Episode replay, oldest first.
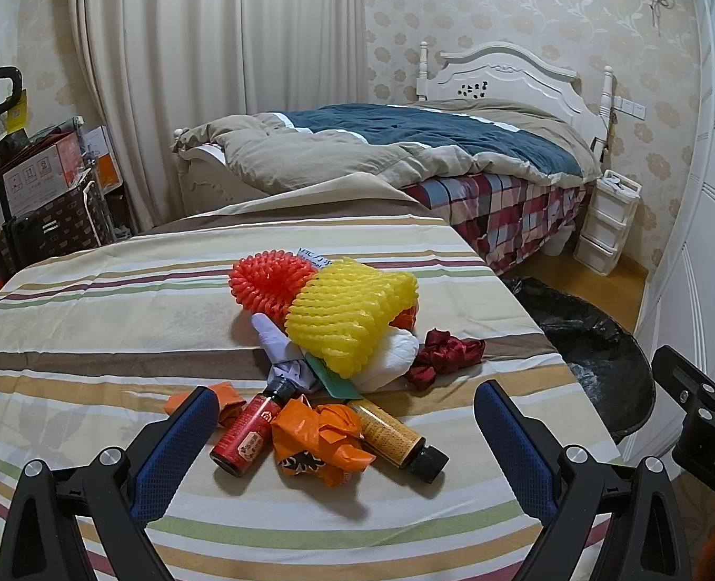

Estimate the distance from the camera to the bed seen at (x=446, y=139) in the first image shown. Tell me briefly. About 687 mm from the camera.
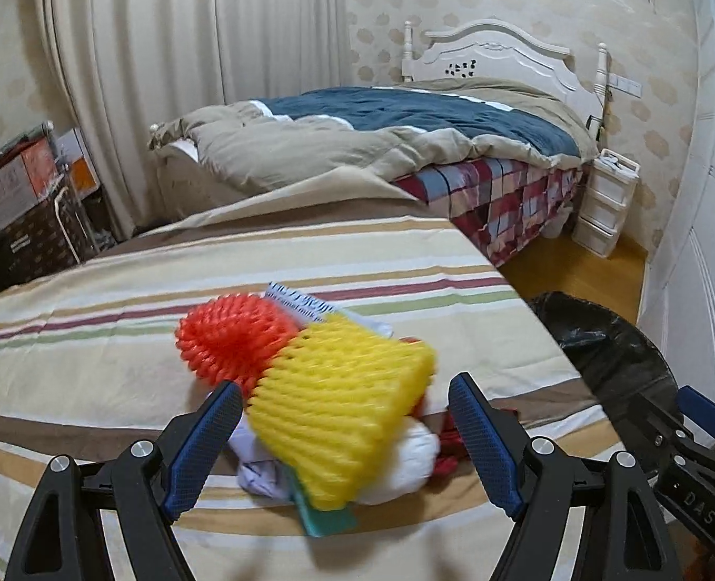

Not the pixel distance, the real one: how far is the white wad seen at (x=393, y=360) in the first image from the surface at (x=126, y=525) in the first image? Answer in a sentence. They're about 164 mm apart.
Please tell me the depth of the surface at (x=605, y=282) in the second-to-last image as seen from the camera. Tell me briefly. Roughly 1455 mm from the viewpoint.
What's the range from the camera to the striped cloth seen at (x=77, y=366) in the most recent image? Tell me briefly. 196 mm.
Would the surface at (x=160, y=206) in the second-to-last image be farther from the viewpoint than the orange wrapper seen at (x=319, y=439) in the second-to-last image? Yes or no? Yes.
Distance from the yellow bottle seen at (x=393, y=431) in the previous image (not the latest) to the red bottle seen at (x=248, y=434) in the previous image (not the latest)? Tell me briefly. 82 mm
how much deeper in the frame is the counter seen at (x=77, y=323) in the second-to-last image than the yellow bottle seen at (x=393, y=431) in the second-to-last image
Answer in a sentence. The gap is 85 mm.
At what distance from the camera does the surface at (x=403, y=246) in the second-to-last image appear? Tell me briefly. Depth: 380 mm.
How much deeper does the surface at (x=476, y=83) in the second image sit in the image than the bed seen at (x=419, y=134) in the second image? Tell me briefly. Something like 1121 mm.
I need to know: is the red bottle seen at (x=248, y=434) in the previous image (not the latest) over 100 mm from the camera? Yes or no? Yes.
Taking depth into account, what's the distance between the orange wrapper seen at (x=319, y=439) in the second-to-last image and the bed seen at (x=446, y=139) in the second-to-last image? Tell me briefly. Somewhere around 728 mm.
